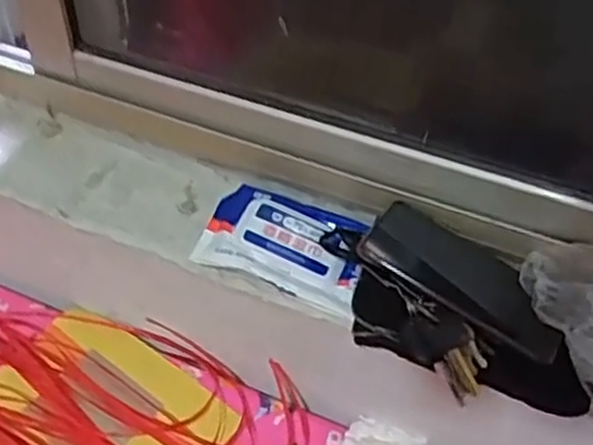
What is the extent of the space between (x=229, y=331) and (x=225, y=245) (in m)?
0.106

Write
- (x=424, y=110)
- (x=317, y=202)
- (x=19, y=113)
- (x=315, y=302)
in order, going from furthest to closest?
(x=424, y=110), (x=19, y=113), (x=317, y=202), (x=315, y=302)

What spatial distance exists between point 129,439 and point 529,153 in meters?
0.956

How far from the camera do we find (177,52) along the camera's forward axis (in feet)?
4.106

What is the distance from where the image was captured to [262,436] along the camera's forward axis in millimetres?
693

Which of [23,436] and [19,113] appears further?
[19,113]

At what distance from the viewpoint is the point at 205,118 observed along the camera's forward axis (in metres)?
0.698

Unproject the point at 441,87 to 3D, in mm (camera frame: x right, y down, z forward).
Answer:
(246, -228, 1288)

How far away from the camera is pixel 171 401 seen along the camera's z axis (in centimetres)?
71.8

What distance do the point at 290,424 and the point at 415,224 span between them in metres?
0.218

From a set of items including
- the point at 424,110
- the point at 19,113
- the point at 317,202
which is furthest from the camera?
the point at 424,110

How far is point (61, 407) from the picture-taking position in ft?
2.321

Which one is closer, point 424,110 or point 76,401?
point 76,401

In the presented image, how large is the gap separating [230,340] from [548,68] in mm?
692

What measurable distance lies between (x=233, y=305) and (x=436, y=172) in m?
0.216

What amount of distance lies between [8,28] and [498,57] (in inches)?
27.08

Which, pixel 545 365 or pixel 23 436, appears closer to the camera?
pixel 545 365

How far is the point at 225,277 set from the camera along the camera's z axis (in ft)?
2.155

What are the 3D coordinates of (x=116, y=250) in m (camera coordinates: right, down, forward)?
(-0.167, 0.026, 0.708)

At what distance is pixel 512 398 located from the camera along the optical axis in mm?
574

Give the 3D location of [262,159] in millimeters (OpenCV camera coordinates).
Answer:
(-31, -57, 691)

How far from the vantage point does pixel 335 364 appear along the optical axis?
0.665m

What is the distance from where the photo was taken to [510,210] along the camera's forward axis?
0.610 meters
